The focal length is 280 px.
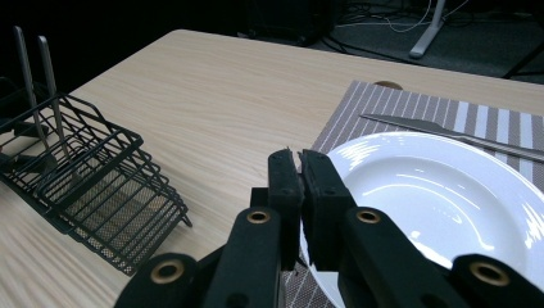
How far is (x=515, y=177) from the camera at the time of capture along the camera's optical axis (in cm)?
25.3

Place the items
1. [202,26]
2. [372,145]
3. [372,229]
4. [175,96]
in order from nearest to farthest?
[372,229]
[372,145]
[175,96]
[202,26]

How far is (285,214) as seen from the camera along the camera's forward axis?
77mm

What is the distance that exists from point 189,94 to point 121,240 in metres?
0.273

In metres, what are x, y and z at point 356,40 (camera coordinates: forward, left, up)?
(1.798, -0.547, 0.733)

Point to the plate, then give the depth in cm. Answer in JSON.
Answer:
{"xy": [436, 193], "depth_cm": 28.2}

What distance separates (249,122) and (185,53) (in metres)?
0.302

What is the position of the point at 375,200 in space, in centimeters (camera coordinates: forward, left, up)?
(28.8, -10.7, -4.9)

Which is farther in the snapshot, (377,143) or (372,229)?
(377,143)

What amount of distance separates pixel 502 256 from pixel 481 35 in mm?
1953

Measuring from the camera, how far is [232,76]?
1.679ft

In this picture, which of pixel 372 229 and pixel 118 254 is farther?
pixel 118 254

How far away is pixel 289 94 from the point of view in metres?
0.449

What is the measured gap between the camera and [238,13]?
1706 millimetres

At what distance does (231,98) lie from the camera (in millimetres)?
463

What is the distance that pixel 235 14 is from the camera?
168.0 cm

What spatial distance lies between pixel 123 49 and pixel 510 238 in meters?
1.478

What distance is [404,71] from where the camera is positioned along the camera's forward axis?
1.481 ft
